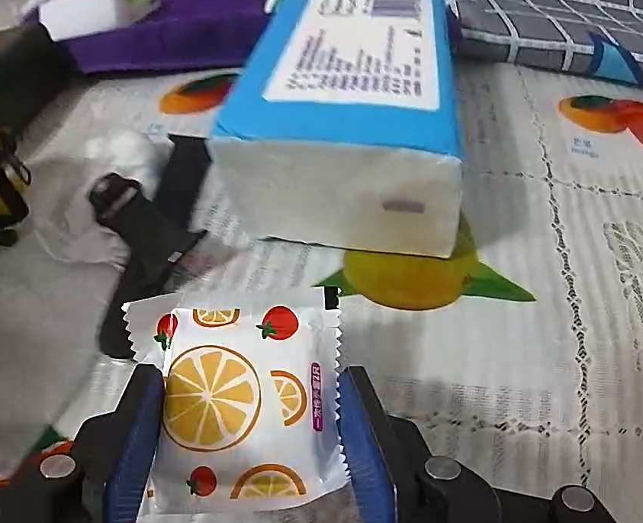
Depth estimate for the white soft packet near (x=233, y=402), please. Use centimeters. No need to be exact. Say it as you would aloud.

Eleven centimetres

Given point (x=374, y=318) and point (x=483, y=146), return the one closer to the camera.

Point (x=374, y=318)

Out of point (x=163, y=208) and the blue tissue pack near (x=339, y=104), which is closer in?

The blue tissue pack near (x=339, y=104)

